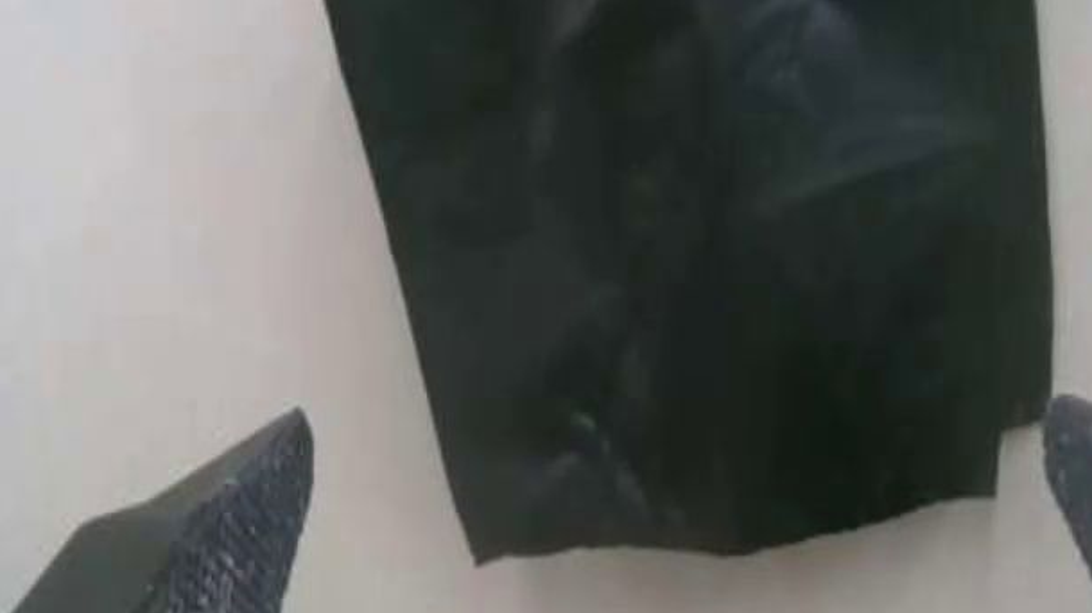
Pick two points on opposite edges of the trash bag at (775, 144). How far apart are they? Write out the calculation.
Physical size ≈ 31.1 cm
Edges: (372, 170), (1041, 128)
Size in the image = √((1041 − 372)² + (170 − 128)²) = 670 px
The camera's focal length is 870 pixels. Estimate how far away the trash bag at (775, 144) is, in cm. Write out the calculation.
Distance from the camera = focal length × physical size / size in the image = 870 × 31.1 / 670 = 40.4 cm
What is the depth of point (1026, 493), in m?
0.464
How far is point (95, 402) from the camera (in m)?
0.641
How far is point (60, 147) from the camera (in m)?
0.553
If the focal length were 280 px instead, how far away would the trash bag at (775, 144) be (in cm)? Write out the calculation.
Distance from the camera = focal length × physical size / size in the image = 280 × 31.1 / 670 = 13.0 cm
